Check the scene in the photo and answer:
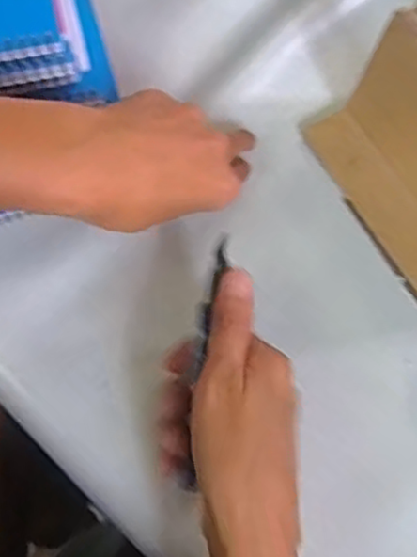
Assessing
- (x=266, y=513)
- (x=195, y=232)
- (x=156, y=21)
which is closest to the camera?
(x=266, y=513)

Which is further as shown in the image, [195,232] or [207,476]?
[195,232]

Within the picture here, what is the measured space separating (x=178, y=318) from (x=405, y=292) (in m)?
0.140

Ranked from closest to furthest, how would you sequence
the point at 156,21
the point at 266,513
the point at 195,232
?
the point at 266,513 → the point at 195,232 → the point at 156,21

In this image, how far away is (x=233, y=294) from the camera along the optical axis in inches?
12.96

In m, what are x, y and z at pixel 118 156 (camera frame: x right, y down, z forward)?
(-0.040, -0.054, 0.291)

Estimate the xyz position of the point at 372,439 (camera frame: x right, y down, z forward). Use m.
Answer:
(0.094, 0.089, 0.399)

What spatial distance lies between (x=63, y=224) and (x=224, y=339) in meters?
0.141

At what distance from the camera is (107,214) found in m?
0.296

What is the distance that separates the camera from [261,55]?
453 mm

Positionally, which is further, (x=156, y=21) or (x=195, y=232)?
(x=156, y=21)

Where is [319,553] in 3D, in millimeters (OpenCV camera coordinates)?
(61, 147, 390)

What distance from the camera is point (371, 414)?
403 millimetres

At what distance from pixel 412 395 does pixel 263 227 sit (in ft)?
0.427

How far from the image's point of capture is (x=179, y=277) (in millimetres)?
401

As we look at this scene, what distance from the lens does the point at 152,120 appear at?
0.317 m

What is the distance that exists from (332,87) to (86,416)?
26.7cm

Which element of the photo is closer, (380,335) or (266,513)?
(266,513)

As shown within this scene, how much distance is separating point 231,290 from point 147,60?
200 millimetres

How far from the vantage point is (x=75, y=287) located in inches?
15.69

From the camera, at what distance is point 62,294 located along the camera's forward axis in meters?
0.397

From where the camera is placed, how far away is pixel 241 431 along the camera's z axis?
30.0 cm

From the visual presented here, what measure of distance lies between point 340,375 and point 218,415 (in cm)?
12.8
